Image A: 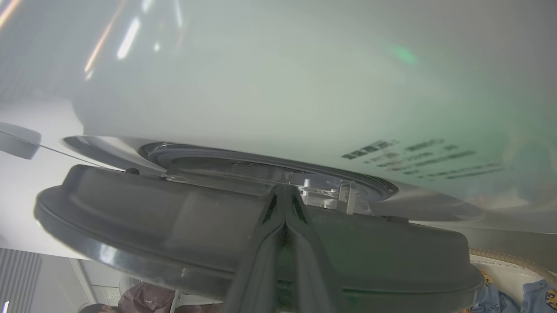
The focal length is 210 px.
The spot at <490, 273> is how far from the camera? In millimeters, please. I'd say 372 mm.
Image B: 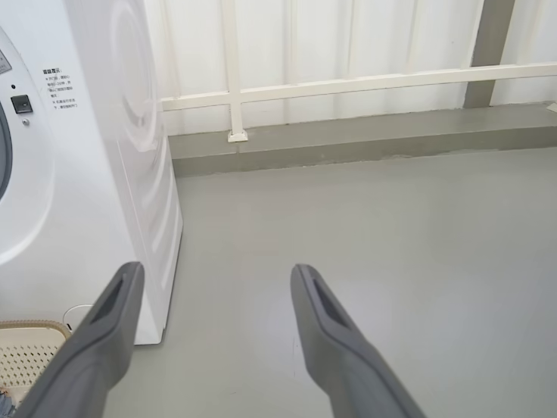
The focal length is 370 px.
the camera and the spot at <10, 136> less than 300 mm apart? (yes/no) No
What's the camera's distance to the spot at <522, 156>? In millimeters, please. Around 1253 mm.
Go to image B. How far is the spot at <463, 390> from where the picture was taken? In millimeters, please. Somewhere near 589 mm.
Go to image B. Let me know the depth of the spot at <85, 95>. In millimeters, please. It's 394 mm away.
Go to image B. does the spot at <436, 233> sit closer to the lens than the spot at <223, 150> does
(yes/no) Yes
